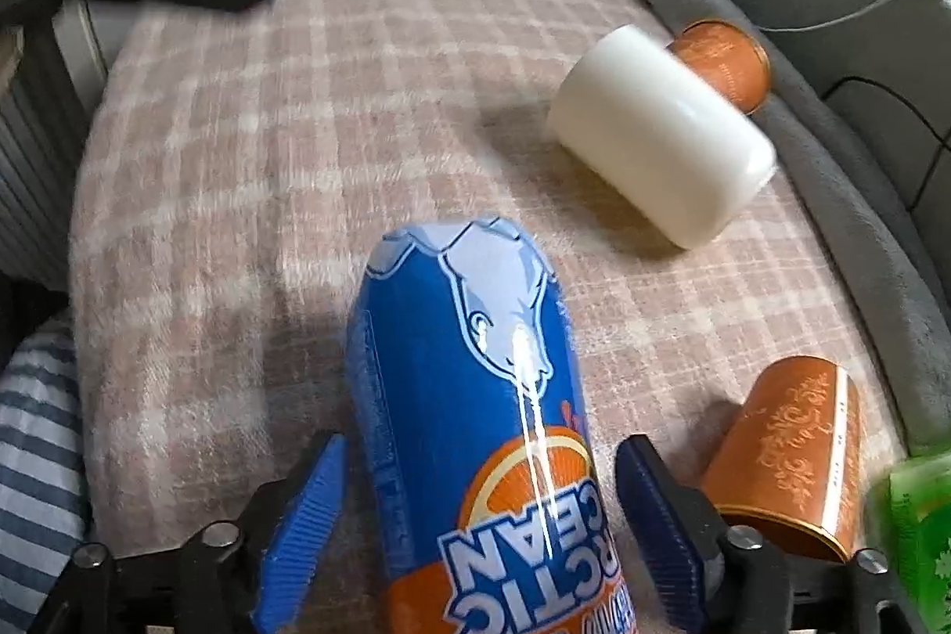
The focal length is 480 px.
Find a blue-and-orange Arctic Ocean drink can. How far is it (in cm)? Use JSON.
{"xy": [506, 589], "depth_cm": 8.6}
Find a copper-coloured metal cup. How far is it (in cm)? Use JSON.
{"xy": [785, 473], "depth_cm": 12.1}
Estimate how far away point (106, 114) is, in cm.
19.9
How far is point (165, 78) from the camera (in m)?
0.217
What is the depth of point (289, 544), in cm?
7.5
